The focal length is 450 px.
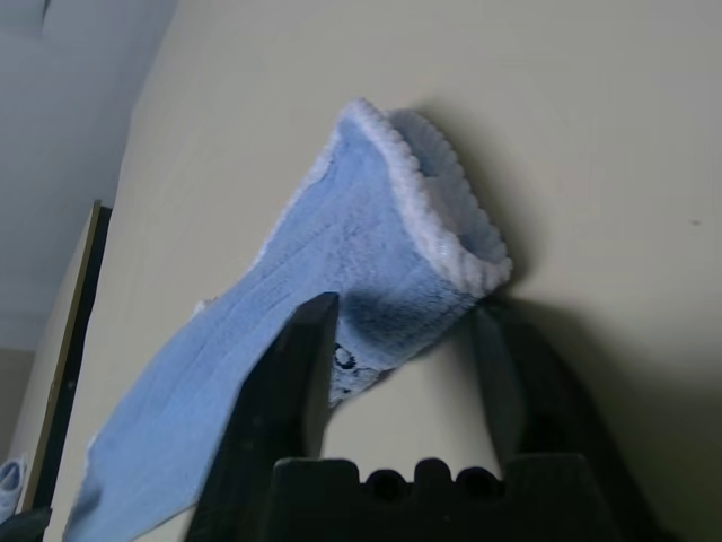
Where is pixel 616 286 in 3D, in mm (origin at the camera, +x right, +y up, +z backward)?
(62, -3, -106)

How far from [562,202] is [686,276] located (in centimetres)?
3.7

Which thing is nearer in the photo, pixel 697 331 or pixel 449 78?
pixel 697 331

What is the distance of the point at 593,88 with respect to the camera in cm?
12.3

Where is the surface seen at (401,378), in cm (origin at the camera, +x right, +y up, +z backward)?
(1.5, -3.6, -15.1)

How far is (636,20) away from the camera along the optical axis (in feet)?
0.383

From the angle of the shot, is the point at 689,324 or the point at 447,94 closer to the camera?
the point at 689,324

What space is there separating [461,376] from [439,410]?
1.4 centimetres

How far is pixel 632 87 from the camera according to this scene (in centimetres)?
11.4

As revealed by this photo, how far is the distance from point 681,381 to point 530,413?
40mm

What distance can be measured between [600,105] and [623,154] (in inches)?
0.69

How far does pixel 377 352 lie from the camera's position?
137mm

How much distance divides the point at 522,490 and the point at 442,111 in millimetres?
145

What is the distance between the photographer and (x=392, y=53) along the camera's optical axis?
21.3 centimetres

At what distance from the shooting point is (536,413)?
7.8 cm

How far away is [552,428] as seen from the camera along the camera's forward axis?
0.078 m

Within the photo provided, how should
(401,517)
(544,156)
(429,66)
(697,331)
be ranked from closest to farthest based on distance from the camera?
1. (401,517)
2. (697,331)
3. (544,156)
4. (429,66)

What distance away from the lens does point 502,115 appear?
0.483 feet

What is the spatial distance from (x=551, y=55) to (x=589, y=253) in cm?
6.7

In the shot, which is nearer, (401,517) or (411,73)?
(401,517)

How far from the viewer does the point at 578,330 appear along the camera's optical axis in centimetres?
11.2

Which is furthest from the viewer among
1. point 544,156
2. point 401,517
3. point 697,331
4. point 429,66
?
point 429,66

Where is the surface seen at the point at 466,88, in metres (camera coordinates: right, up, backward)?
(0.041, 0.068, -0.165)
